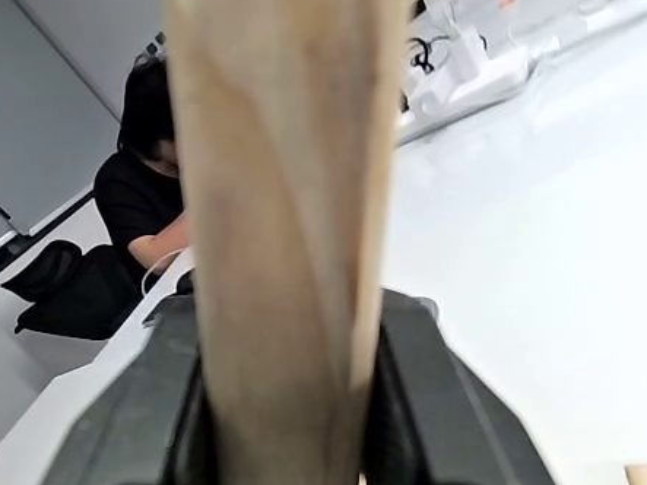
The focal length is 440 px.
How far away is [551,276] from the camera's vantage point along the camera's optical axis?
1.055ft

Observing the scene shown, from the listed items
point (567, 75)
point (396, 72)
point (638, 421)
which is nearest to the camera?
point (396, 72)

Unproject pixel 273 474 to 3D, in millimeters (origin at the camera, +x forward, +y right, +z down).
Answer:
(64, -7, 35)

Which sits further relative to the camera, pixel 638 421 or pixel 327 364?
pixel 638 421

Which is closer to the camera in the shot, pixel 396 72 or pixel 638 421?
pixel 396 72

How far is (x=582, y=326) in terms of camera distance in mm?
275

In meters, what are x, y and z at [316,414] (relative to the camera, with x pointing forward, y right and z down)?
(0.061, -0.001, 0.024)

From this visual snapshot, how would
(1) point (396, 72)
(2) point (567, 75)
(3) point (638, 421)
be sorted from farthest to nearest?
(2) point (567, 75)
(3) point (638, 421)
(1) point (396, 72)

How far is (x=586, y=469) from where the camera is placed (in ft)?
0.680

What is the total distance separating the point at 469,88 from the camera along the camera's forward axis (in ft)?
2.125

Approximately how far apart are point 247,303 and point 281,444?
23 mm

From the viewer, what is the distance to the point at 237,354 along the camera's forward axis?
5.8 centimetres

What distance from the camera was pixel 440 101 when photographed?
65.5 centimetres

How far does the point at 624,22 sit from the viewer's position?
2.042ft

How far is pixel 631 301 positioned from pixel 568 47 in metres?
0.511

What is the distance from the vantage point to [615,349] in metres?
0.251

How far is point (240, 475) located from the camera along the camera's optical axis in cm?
6.4

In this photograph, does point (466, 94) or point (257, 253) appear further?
point (466, 94)

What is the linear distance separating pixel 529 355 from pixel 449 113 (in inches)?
17.77

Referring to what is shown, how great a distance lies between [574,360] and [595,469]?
0.218 feet

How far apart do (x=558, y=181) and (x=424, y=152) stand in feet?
0.814

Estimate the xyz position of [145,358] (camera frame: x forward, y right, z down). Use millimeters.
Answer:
(62, -26, 17)

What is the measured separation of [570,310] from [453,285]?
9.3cm
